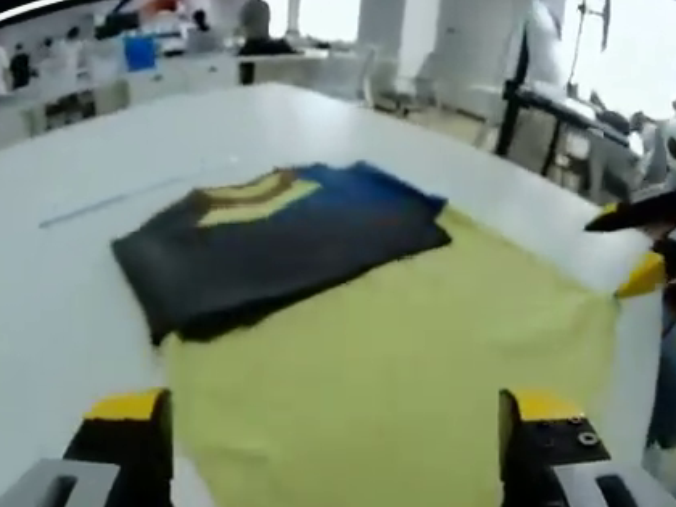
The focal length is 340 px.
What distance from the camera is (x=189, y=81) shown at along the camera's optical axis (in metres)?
1.934

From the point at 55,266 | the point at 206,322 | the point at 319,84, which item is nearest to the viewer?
the point at 206,322

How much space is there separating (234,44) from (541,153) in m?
3.797

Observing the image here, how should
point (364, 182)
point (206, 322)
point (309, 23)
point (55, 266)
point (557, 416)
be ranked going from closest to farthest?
point (557, 416) → point (206, 322) → point (55, 266) → point (364, 182) → point (309, 23)

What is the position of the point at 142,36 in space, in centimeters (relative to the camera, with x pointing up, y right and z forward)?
(144.1, -129.6, 166.0)

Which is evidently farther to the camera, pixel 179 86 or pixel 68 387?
pixel 179 86

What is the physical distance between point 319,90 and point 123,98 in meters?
1.446

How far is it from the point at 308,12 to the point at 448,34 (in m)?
2.517

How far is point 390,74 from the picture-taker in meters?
3.323

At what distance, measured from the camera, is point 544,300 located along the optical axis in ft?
0.895

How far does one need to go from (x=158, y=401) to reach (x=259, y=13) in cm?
500.8

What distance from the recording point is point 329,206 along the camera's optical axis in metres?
0.367

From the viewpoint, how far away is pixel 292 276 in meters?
0.269

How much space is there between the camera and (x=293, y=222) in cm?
33.6

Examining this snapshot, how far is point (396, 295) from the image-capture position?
26.9 cm

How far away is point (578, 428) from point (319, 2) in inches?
250.08

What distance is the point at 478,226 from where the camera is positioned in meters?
0.364

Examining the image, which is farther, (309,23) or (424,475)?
(309,23)

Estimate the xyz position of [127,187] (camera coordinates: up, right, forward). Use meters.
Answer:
(0.087, -0.279, 0.388)

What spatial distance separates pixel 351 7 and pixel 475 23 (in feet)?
6.358

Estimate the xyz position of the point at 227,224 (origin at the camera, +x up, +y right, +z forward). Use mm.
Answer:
(28, -108, 325)

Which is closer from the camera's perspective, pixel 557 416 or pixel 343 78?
pixel 557 416

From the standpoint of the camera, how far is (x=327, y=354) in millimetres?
217
